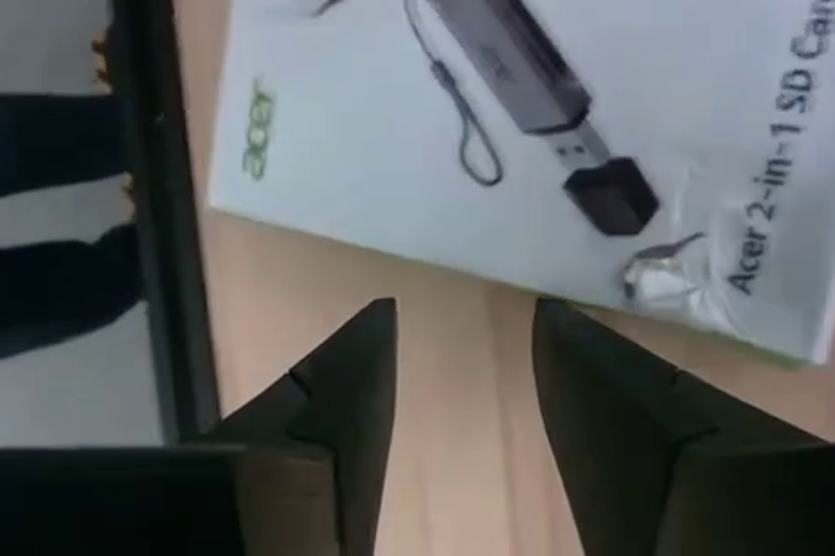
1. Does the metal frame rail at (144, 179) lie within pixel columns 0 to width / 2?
yes
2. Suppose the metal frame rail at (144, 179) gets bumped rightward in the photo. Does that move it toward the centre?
yes
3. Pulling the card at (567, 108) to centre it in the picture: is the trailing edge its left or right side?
right
